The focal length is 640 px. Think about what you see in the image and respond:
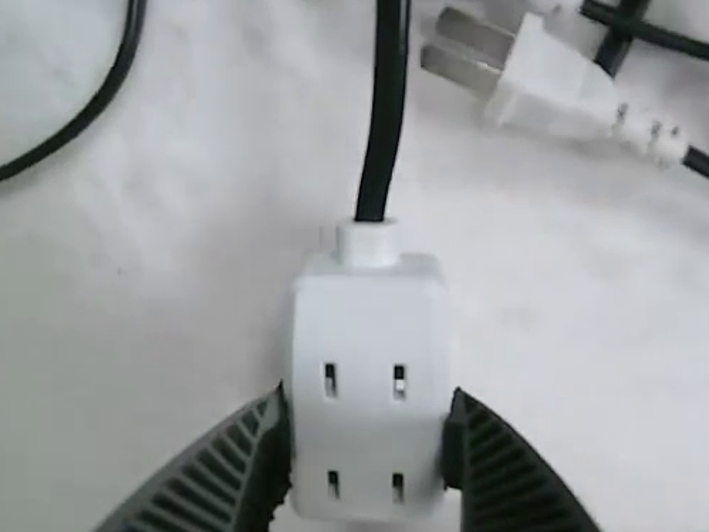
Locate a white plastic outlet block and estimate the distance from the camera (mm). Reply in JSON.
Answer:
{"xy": [364, 329], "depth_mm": 114}

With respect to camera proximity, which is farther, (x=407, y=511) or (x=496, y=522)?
(x=407, y=511)

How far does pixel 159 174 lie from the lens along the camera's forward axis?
14.0cm

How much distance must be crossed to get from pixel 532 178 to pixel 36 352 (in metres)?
0.122

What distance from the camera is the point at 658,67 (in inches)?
5.04

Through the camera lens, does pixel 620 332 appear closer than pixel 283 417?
No

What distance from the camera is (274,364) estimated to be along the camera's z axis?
0.151 metres

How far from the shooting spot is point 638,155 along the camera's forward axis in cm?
13.3

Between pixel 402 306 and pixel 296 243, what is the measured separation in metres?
0.038

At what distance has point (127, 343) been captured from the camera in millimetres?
152

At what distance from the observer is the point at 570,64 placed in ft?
0.419

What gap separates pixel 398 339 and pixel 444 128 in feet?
0.152

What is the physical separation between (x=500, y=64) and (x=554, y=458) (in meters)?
0.092

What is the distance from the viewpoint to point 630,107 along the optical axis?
13.0cm

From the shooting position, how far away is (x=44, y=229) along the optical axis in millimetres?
146

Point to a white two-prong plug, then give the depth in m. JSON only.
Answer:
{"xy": [539, 81], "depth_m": 0.129}

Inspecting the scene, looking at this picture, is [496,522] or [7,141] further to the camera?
[7,141]

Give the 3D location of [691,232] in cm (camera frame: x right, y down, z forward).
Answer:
(7.0, -0.7, 13.8)

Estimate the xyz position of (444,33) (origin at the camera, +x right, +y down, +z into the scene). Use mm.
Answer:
(17, -45, 127)
